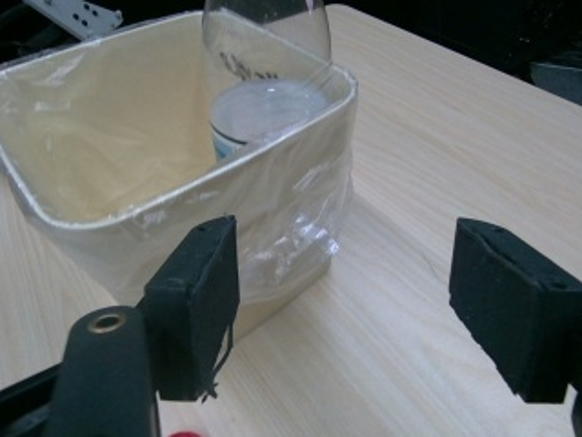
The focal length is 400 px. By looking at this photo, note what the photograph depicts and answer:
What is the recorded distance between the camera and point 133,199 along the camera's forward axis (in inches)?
12.52

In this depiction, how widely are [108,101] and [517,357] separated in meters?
0.275

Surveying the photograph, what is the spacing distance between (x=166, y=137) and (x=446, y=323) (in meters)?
0.245

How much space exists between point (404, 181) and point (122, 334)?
32.7 cm

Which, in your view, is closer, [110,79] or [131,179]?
[110,79]

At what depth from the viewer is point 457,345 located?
25.1 cm

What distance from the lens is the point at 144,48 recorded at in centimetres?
26.5

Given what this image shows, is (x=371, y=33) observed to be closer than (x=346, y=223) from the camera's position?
No

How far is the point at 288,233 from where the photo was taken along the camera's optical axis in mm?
201

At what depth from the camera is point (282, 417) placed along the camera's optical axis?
229mm

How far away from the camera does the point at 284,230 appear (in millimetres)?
199

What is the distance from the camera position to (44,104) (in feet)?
0.790

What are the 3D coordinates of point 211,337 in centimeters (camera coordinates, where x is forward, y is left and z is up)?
(7.9, 1.6, -2.4)

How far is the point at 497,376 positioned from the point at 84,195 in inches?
11.83

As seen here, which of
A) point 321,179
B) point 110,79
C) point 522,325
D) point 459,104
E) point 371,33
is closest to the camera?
point 522,325

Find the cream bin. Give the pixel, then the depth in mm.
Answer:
(153,172), 317 mm

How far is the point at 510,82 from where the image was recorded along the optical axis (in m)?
0.468

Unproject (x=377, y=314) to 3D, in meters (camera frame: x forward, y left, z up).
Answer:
(0.270, -0.060, -0.066)
